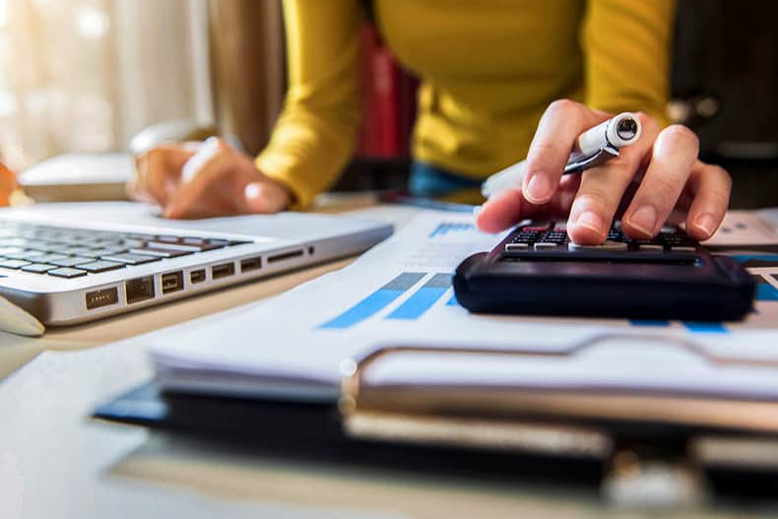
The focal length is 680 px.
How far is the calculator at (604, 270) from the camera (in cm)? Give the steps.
Edges: (454, 272), (756, 283)
True size ≈ 11.4 cm
Apparent size = √((756 - 454)² + (283 - 272)²) = 302 px
Depth = focal length × true size / apparent size = 680 × 11.4 / 302 = 25.7 cm
